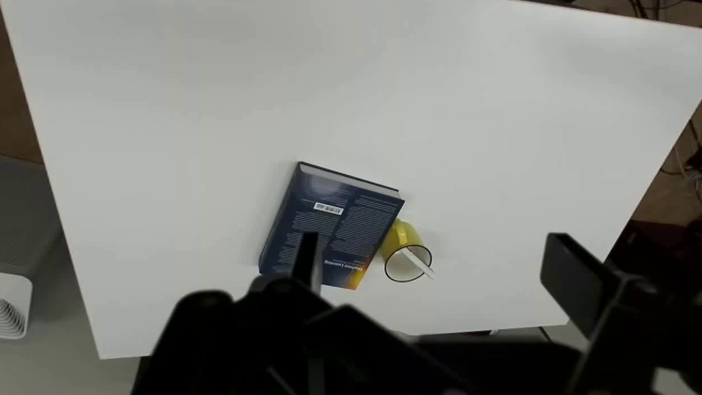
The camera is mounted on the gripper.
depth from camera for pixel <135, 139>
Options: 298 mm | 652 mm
652 mm

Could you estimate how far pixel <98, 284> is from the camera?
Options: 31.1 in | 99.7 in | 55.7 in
31.1 in

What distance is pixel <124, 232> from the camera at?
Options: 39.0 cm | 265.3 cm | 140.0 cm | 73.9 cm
73.9 cm

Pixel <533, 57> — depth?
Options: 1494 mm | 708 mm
708 mm

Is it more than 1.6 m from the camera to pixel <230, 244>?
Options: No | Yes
No

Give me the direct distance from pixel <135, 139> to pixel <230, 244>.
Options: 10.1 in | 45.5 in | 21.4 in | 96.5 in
10.1 in

